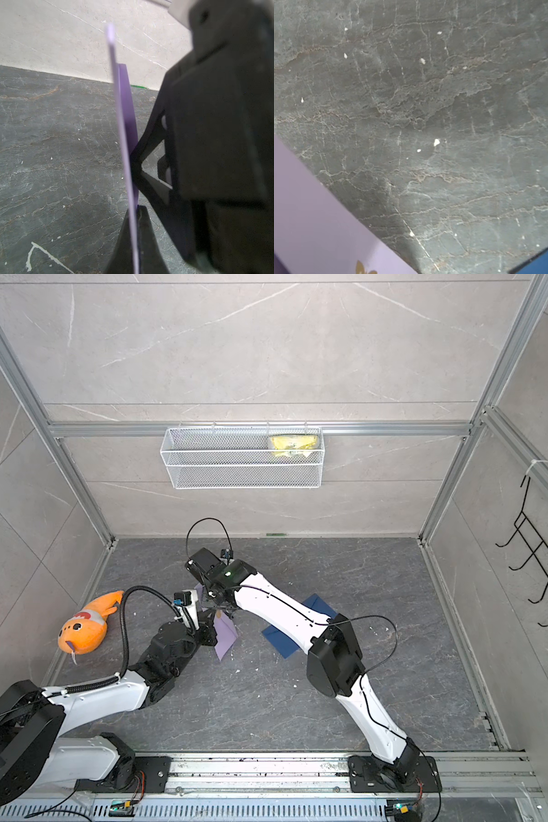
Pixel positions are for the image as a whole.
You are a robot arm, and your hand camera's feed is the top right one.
From where this photo was taken, how far away is the surface at (340, 134)? [millimetres] Roughly is fine. Use a full sentence. The range from the camera to the surface at (340, 134) is 229mm.
From the camera, how far is the surface at (318, 162)? [millimetres] Roughly is fine. Use a full sentence. Seen from the camera, the surface at (318, 162) lies at a depth of 226mm.
Depth estimate for the surface at (402, 114), please. [millimetres] Roughly is fine. Use a full sentence. The surface at (402, 114) sits 232mm from the camera.
